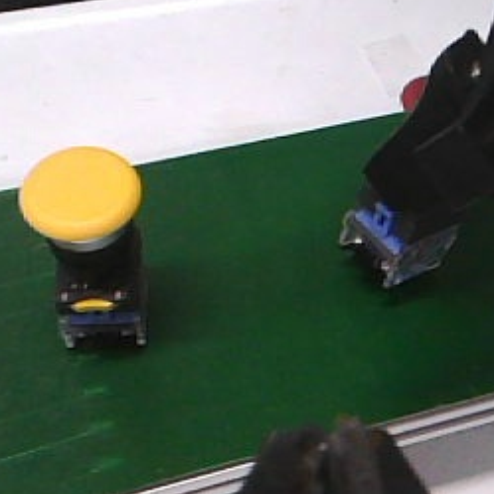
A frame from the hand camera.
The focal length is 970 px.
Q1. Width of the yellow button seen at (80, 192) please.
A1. 35 mm

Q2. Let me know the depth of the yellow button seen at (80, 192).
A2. 292 mm

